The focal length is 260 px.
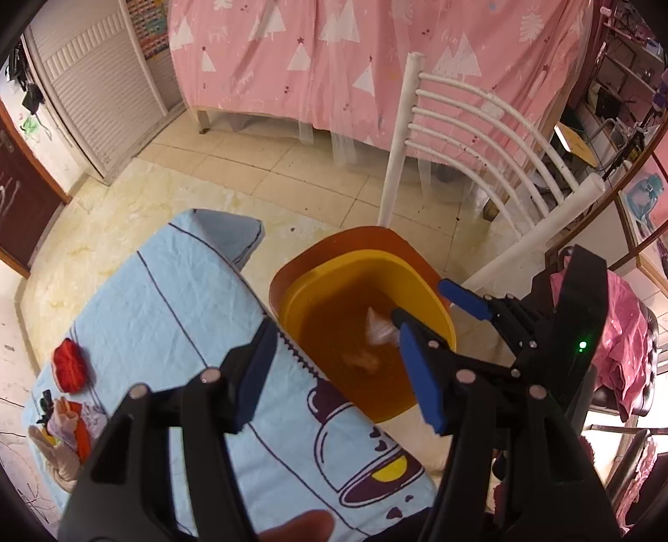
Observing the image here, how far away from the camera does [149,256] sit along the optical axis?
25.0cm

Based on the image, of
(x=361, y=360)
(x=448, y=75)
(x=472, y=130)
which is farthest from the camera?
(x=448, y=75)

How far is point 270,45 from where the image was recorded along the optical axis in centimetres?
84.5

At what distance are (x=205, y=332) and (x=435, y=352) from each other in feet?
0.669

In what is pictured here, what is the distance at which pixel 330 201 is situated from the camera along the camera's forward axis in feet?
3.997

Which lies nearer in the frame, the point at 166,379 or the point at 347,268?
the point at 166,379

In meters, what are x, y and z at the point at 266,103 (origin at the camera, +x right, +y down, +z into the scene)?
(-0.354, -0.861, 1.110)

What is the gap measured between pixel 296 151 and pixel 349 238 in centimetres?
96.8

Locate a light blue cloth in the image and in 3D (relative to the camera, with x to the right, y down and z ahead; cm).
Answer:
(165, 293), at (-17.7, 2.5, 23.3)

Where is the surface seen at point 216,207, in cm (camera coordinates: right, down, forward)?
(-61.0, -32.4, 122.4)

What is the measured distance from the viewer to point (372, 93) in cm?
88.7

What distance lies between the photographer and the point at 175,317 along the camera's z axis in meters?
0.223

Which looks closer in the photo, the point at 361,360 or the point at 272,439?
the point at 272,439

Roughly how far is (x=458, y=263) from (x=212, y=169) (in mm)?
1426

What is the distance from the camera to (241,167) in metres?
1.334

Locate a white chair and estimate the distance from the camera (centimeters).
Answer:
(482, 137), 32.1 centimeters

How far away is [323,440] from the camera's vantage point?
0.179m

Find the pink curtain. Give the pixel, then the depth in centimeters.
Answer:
(334, 61), 83.6 centimeters

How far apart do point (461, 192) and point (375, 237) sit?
85.4 cm

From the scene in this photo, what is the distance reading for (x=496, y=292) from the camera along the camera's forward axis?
3.312ft
